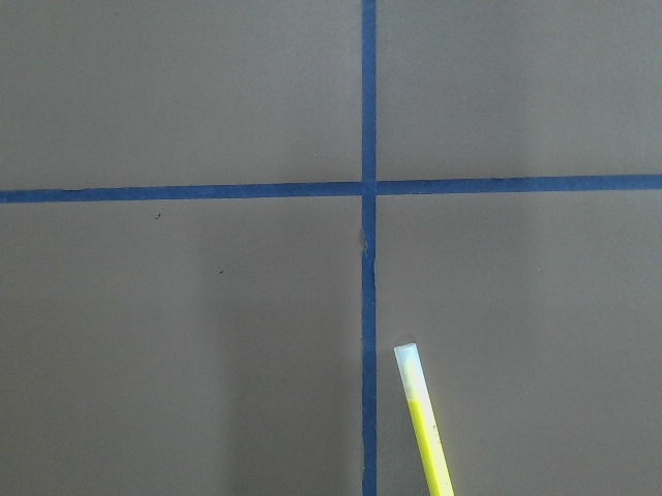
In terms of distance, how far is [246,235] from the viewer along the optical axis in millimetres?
354

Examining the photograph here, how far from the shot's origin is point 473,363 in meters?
0.33

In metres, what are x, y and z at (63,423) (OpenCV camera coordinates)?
(-0.208, 0.137, 0.369)

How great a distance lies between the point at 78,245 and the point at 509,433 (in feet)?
1.14

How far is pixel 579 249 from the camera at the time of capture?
1.066 feet

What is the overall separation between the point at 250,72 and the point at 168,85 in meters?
0.07

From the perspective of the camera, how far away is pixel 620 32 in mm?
323

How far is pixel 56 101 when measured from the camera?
1.228ft

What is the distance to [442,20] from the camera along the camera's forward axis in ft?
1.11

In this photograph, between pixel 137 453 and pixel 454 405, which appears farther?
pixel 137 453

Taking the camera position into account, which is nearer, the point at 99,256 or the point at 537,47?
the point at 537,47

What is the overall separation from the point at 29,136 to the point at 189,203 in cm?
14.4

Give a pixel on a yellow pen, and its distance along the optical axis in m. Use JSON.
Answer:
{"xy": [424, 424], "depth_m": 0.329}

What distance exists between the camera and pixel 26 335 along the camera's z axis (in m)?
0.38

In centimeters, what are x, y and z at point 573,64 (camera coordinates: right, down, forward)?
(16.5, -12.5, 32.7)

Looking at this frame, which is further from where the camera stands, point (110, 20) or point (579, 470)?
point (110, 20)

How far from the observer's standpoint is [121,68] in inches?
14.47

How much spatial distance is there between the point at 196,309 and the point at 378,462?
0.17 meters
